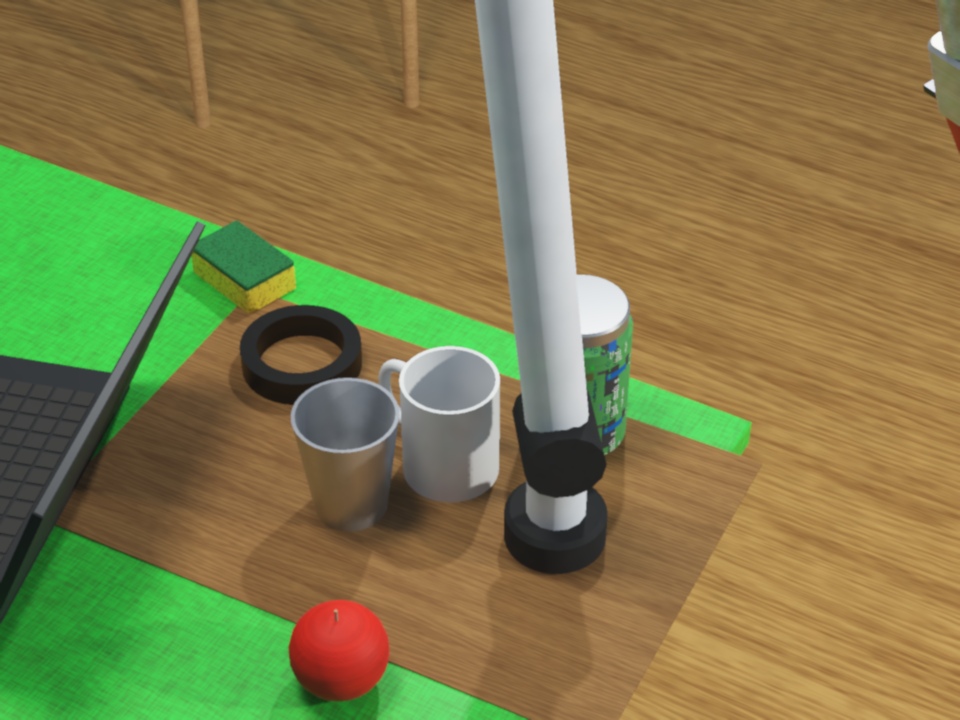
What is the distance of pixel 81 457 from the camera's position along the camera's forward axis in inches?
53.27

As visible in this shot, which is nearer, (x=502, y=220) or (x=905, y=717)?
(x=502, y=220)

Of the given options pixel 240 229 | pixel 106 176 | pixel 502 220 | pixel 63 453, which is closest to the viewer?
pixel 502 220

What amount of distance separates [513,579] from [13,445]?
0.434 metres

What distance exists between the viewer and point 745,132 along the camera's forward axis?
332.4 centimetres

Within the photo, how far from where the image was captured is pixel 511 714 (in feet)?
4.400

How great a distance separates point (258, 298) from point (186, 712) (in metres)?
0.450

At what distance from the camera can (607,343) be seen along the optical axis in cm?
145.1

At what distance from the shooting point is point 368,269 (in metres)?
3.034

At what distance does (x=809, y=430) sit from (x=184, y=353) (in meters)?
1.348

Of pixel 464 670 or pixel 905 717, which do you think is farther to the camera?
pixel 905 717

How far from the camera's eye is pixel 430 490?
1.493 m

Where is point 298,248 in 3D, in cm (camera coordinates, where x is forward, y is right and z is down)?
(307.6, -30.1, -18.5)

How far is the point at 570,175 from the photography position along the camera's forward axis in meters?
3.228

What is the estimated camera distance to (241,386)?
1601mm

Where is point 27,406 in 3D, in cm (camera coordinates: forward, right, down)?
(156.5, -38.2, 3.9)

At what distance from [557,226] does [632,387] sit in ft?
1.290
